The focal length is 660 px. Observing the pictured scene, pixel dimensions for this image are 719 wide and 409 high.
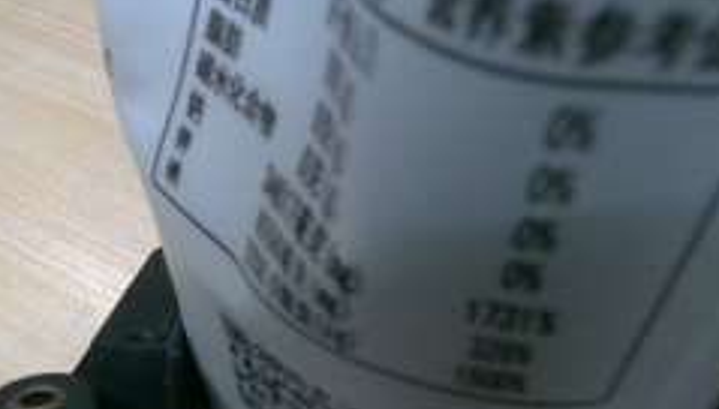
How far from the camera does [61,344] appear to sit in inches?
5.65

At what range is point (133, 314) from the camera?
7.7cm

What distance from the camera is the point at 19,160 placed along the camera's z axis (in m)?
0.187

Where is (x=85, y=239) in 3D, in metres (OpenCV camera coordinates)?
(-0.072, 0.009, 0.167)

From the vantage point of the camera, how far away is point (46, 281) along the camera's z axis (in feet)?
0.511

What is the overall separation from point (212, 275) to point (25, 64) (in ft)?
0.646

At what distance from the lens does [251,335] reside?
0.062 metres

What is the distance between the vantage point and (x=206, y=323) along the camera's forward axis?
68mm

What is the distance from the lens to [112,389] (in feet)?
0.233

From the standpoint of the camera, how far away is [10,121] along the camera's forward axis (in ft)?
0.654

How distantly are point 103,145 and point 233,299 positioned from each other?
0.493 ft

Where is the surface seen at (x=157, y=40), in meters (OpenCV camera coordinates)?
(-0.017, -0.014, 0.055)

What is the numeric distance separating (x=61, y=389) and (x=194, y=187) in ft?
0.092

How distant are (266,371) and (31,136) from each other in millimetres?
164

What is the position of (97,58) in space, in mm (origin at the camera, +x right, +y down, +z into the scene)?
(-92, -51, 228)

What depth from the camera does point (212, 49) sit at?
5.2 cm
